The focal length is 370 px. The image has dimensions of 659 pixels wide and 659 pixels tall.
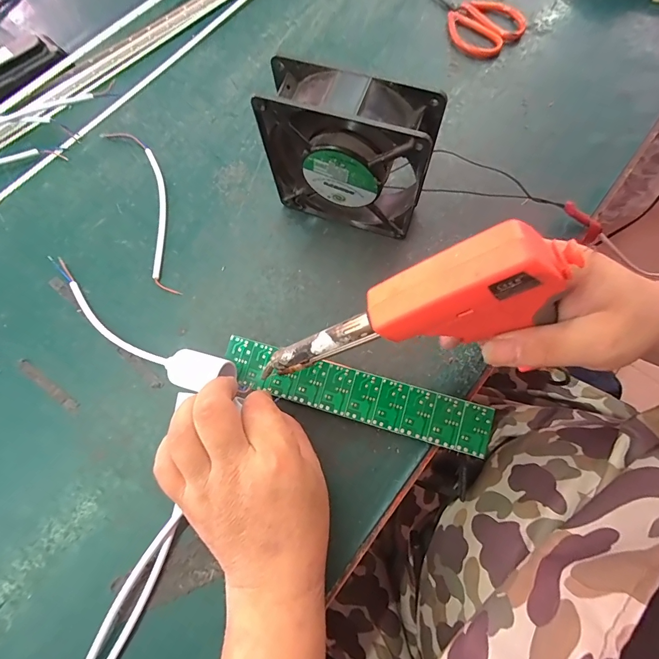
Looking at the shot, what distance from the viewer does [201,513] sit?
21.2cm

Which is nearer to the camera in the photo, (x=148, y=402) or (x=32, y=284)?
(x=148, y=402)

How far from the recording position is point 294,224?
1.126 feet

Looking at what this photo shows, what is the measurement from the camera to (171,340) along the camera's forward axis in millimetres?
307

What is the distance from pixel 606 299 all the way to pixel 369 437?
174mm

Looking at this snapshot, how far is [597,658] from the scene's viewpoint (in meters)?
0.14

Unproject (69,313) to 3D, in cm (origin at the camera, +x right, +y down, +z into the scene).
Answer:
(-22.6, -1.4, 31.9)

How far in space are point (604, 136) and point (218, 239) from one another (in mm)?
377

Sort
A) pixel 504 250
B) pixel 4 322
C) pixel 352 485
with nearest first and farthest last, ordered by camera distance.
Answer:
1. pixel 504 250
2. pixel 352 485
3. pixel 4 322

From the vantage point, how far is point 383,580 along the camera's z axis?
35.5 centimetres

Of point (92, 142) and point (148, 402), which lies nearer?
point (148, 402)

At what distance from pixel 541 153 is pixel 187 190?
344 millimetres

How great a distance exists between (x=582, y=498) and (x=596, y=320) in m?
0.13

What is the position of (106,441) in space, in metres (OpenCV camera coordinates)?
(-0.174, 0.087, 0.286)

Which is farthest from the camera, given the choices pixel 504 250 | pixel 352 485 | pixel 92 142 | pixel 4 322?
pixel 92 142

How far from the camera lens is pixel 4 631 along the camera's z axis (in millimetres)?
247

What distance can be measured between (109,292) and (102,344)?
48 millimetres

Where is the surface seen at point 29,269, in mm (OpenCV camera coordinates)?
(-273, -54, 334)

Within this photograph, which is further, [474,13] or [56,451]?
[474,13]

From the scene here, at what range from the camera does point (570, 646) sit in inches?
5.81

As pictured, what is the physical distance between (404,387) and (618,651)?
0.17m

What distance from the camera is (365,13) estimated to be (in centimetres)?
42.5

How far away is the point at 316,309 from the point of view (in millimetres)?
314
